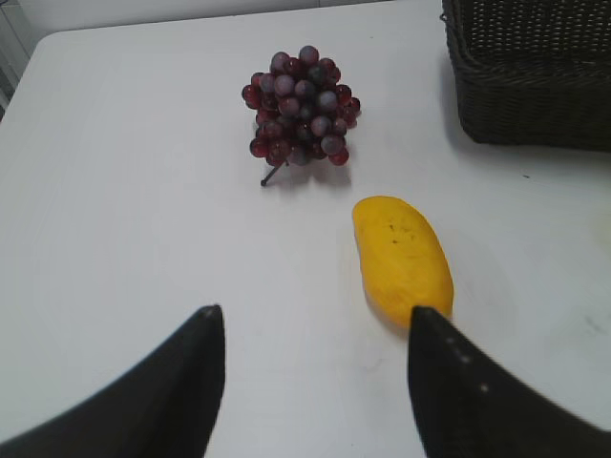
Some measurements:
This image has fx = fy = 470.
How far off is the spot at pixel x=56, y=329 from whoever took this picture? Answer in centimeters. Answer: Close to 33.8cm.
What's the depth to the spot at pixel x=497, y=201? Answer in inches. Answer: Depth: 15.7in.
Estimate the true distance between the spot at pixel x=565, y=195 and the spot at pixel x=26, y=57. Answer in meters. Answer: 0.666m or so.
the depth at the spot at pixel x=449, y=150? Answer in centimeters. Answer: Somewhere near 43.6cm.
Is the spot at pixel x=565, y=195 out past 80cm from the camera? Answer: Nope
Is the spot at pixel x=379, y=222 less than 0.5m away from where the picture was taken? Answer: Yep
